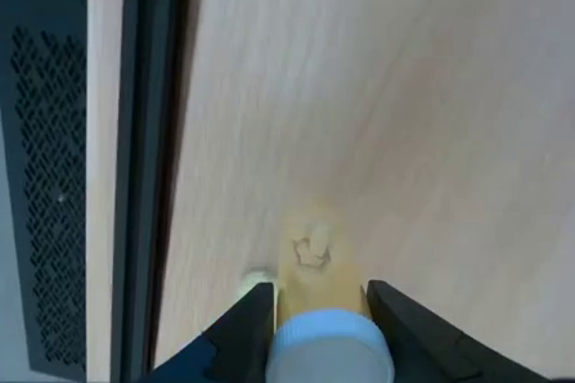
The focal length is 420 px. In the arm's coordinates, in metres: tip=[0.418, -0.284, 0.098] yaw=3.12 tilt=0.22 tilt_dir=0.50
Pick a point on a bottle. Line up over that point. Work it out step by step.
Bottle: at (328, 369)
Going straight down, the gripper lands at: (316, 298)
Error right in the picture ≈ 0.005 m
Error up in the picture ≈ 0.007 m (measured in the arm's xy plane; from this camera angle, the point appears below the landing spot)
Picture right, in the arm's axes = (cos(yaw), sin(yaw)) = (cos(3.12), sin(3.12)) = (-1.000, 0.022)
Picture up, in the arm's axes = (-sin(yaw), cos(yaw)) = (-0.022, -1.000)
Move = error right × picture right + error up × picture up = 0.005 × (-1.000, 0.022) + 0.007 × (-0.022, -1.000) = (-0.005, -0.007) m
Goal = tip + move = (0.418, -0.284) + (-0.005, -0.007) = (0.413, -0.291) m
Length of the move = √((-0.005)² + (-0.007)²) = 0.009 m
Lined up to begin with (within 0.02 m)? 0.009 < 0.02, so yes
